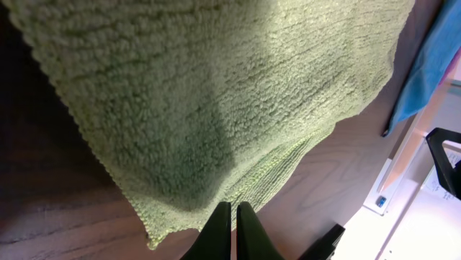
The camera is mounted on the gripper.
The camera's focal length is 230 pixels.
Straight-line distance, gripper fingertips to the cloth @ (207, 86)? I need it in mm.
52 mm.
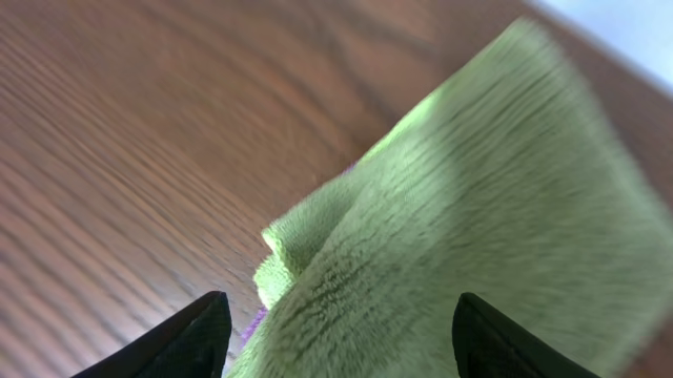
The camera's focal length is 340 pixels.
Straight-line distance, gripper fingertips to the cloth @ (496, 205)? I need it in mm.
122 mm.
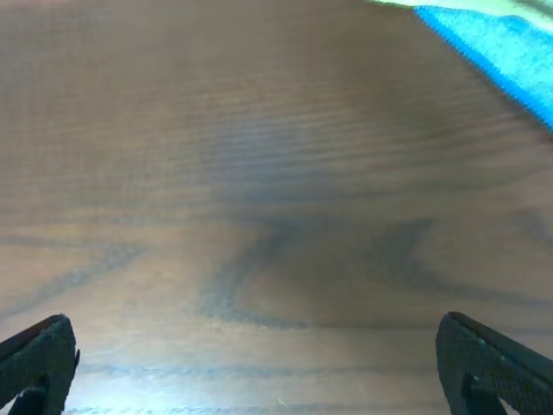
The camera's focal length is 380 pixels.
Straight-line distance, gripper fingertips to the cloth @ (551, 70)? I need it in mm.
240 mm.
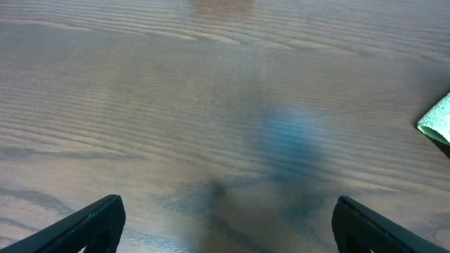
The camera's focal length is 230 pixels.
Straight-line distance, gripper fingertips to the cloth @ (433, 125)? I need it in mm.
244 mm.
